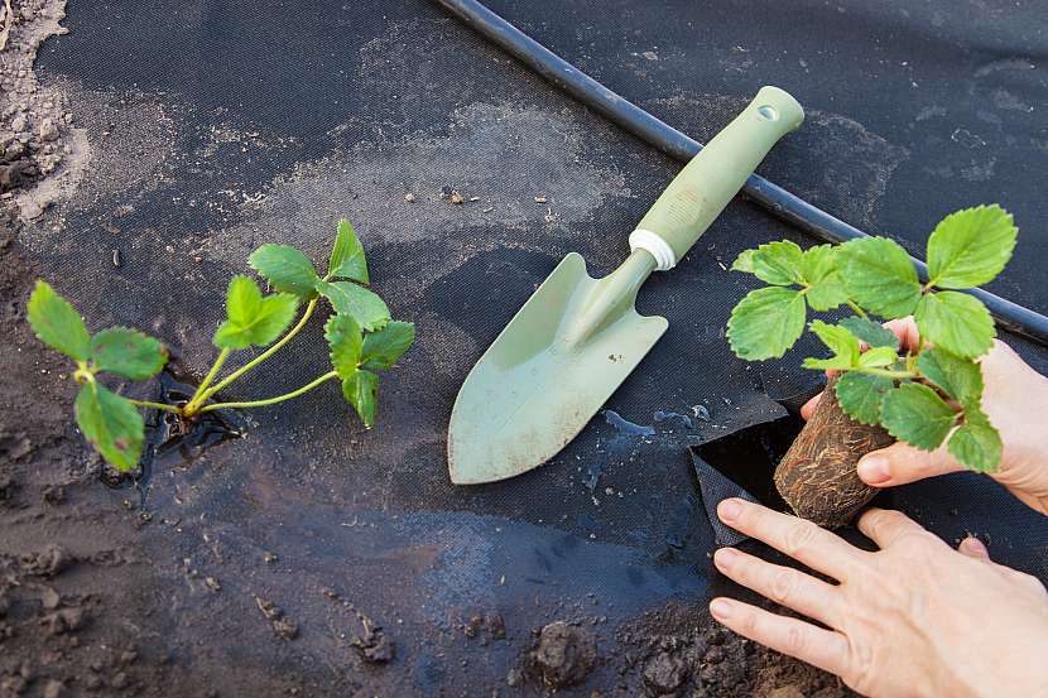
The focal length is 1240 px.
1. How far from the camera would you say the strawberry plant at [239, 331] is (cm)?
Roughly 61.3 centimetres from the viewpoint.
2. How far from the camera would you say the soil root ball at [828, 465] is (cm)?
Roughly 63.3 centimetres from the viewpoint.
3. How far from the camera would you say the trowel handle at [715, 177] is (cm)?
Roughly 74.9 centimetres from the viewpoint.
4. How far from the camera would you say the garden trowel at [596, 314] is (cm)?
Roughly 72.5 centimetres from the viewpoint.
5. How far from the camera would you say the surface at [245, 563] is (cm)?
Roughly 63.6 centimetres from the viewpoint.
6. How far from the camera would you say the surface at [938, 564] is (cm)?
Roughly 61.4 centimetres from the viewpoint.
